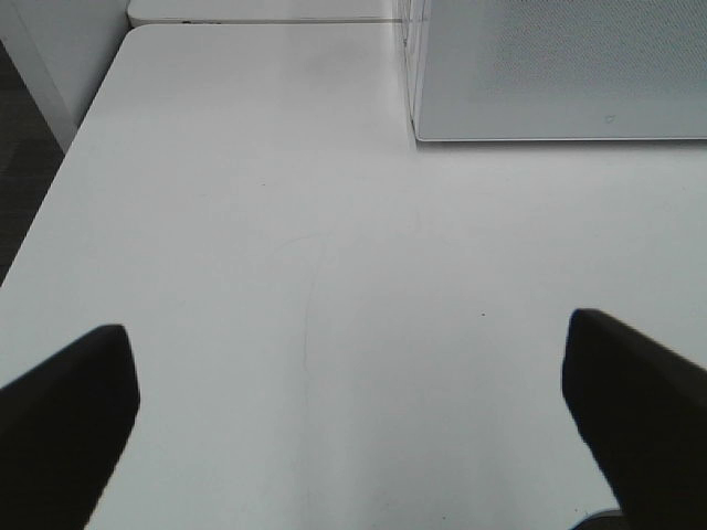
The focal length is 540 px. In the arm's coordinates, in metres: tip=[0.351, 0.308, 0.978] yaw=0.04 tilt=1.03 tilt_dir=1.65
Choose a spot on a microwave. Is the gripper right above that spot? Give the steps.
Microwave: pixel (499, 69)
Spot straight below the gripper: below the picture
Offset right in the picture ≈ 0.121 m
Offset up in the picture ≈ 0.352 m
Picture right, in the arm's axes = (cos(yaw), sin(yaw)) = (cos(0.04), sin(0.04)) = (0.999, 0.040)
Picture up, in the arm's axes = (-sin(yaw), cos(yaw)) = (-0.040, 0.999)
Move = offset right · picture right + offset up · picture up = 0.121 · (0.999, 0.040) + 0.352 · (-0.040, 0.999) = (0.107, 0.356) m
New position = tip + move = (0.351, 0.308) + (0.107, 0.356) = (0.458, 0.664) m
Length of the move = √(0.107² + 0.356²) = 0.372 m
Lined up (within 0.02 m)? 0.372 ≥ 0.02, so no
